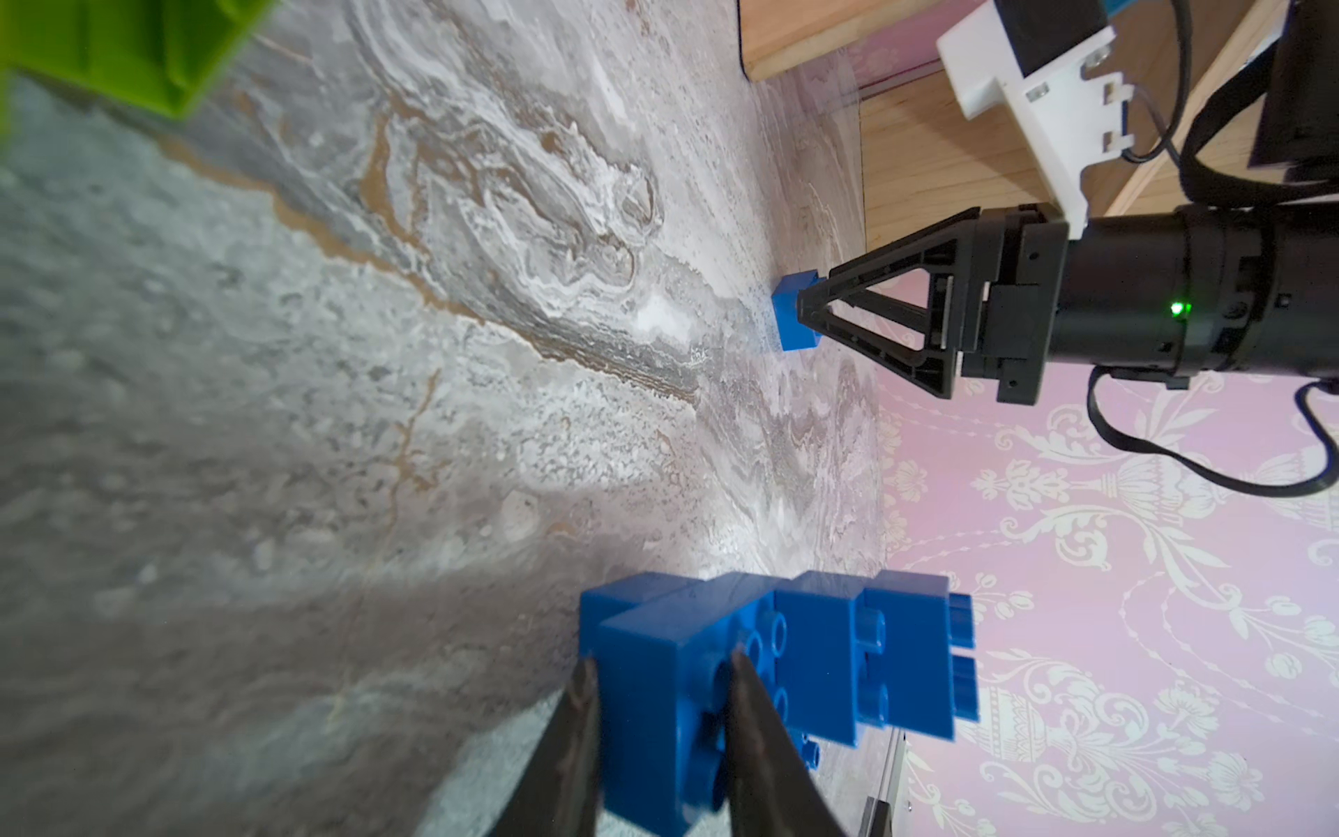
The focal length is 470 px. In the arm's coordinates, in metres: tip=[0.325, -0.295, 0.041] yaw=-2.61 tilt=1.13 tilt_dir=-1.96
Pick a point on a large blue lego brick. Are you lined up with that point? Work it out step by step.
Large blue lego brick: pixel (662, 646)
Where the gripper would land, going straight down: (557, 648)
Offset right in the image ≈ -0.011 m, ignoring height (the point only appears right of the landing spot because of the viewpoint)
Offset up in the image ≈ 0.010 m
Image right, in the arm's axes = (cos(yaw), sin(yaw)) = (cos(-2.61), sin(-2.61)) = (-0.862, -0.507)
Image up, in the arm's axes = (-sin(yaw), cos(yaw)) = (0.507, -0.862)
Move = offset right × image right + offset up × image up = -0.011 × (-0.862, -0.507) + 0.010 × (0.507, -0.862) = (0.015, -0.003) m
New position = tip + move = (0.325, -0.295) + (0.015, -0.003) = (0.340, -0.298) m
Length of the move = √(0.015² + (-0.003)²) = 0.015 m
Lined up (within 0.02 m)? 0.015 < 0.02, so yes
